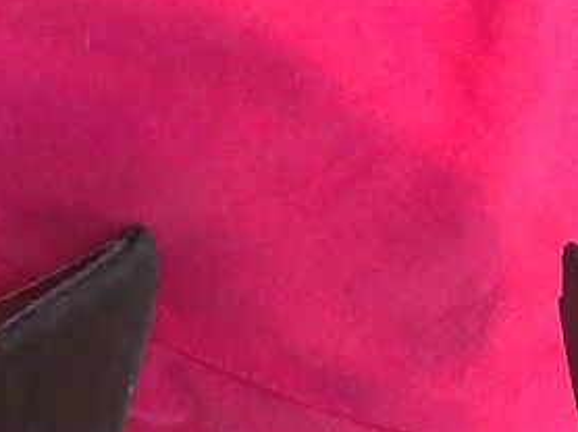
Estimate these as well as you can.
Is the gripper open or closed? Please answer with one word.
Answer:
Open
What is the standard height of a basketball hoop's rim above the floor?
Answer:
The rim of a standard basketball hoop is 10 feet, or about 3.05 metres, above the floor.
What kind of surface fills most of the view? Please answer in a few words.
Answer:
Bright pinkish-red fabric.
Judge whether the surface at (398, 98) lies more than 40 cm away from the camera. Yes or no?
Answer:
No
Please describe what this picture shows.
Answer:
The picture shows a close view of bright pinkish-red fabric with a soft shadow across it and the dark tips of a gripper at the left and right edges.
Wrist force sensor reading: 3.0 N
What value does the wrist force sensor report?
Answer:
The wrist force sensor reports 3.0 N.
